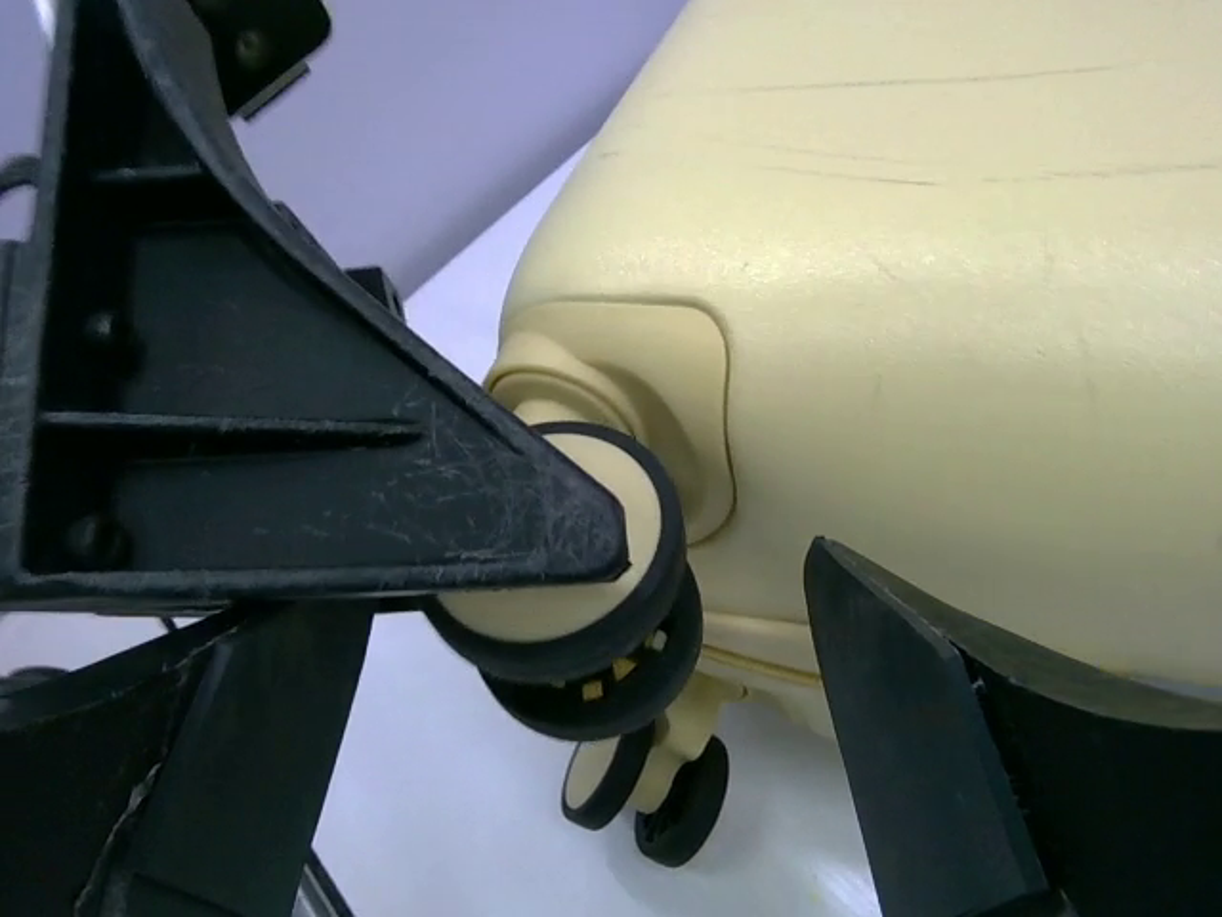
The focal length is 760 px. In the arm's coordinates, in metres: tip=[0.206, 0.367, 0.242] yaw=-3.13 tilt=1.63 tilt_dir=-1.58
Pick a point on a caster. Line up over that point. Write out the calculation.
Caster: pixel (673, 831)
Where the gripper would land: (643, 646)
Gap right in the image ≈ -0.040 m, after correcting for the viewing angle (in raw pixels, the point is right of the landing spot)
Gap up in the image ≈ 0.010 m, after correcting for the viewing angle (in raw pixels, the point is below the landing spot)
Image right, in the arm's axes = (cos(yaw), sin(yaw)) = (cos(-3.13), sin(-3.13)) = (-1.000, -0.012)
Image up, in the arm's axes = (-sin(yaw), cos(yaw)) = (0.012, -1.000)
Move = gap right × image right + gap up × image up = -0.040 × (-1.000, -0.012) + 0.010 × (0.012, -1.000) = (0.040, -0.010) m
Target = tip + move = (0.206, 0.367) + (0.040, -0.010) = (0.246, 0.357) m
Distance to move = √(0.040² + (-0.010)²) = 0.041 m
Lined up already (within 0.02 m)? 0.041 ≥ 0.02, so no
